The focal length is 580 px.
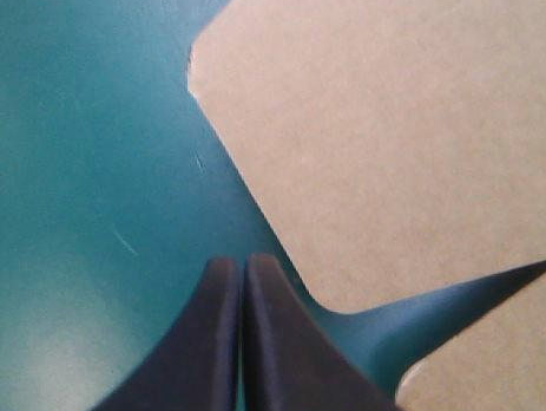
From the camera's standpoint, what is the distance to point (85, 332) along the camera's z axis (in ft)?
0.93

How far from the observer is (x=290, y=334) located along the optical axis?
88mm

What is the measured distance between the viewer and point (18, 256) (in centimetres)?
28.8

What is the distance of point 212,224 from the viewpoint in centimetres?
28.5

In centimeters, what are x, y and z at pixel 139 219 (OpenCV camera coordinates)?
(-6.6, 0.7, 28.7)

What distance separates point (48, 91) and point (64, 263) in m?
0.09

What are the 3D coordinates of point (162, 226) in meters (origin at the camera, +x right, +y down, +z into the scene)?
(-0.054, 0.010, 0.286)

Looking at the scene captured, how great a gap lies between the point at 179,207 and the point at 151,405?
0.22m

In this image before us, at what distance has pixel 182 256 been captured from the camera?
28.5 centimetres

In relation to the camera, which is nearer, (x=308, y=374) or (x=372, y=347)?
(x=308, y=374)

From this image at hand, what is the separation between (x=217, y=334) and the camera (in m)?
0.09

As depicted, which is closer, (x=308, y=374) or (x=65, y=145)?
(x=308, y=374)

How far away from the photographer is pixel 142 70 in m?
0.29

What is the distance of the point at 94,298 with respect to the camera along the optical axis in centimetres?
28.5

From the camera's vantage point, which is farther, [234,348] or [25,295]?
[25,295]

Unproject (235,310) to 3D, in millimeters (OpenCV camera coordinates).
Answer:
(-6, 17, 97)

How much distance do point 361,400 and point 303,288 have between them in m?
0.21

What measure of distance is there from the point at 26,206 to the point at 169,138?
0.08 m

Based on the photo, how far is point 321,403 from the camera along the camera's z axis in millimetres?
72

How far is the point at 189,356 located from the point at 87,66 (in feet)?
0.81

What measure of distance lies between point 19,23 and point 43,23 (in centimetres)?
1.3
